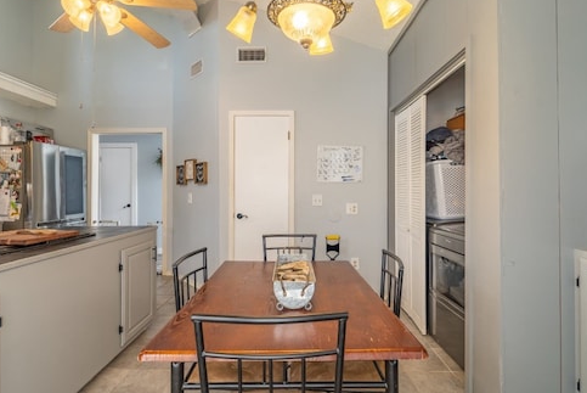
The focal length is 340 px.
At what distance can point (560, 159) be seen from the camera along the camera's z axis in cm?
167

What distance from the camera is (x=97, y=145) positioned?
4836mm

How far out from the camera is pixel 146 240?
2761mm

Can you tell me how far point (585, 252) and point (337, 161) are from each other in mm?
2473

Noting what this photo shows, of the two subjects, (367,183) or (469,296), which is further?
(367,183)

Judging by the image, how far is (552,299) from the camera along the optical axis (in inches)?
66.3

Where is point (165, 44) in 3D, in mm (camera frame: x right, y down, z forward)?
(-1027, -1225, 2713)

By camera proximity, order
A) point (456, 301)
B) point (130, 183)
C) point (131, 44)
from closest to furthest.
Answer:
point (456, 301)
point (131, 44)
point (130, 183)

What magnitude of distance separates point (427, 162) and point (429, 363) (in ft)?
4.94

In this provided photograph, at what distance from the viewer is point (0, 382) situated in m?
1.43

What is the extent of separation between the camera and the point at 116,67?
463 centimetres

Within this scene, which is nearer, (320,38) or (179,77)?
(320,38)

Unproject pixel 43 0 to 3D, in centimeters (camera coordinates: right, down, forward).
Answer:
(-344, -269, 461)

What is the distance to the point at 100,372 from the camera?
2273 millimetres

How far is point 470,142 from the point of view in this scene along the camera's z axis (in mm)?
1941

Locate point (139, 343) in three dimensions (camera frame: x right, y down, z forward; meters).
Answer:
(-1.21, 1.15, 2.73)

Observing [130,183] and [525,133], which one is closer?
[525,133]

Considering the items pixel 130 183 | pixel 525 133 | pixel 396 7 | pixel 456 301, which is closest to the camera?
pixel 396 7

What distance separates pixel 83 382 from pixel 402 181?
2.86 metres

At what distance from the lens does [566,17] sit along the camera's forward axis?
164cm

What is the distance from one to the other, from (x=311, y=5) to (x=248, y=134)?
251 cm

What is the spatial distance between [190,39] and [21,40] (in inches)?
90.3

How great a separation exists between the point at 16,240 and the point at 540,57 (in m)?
2.75
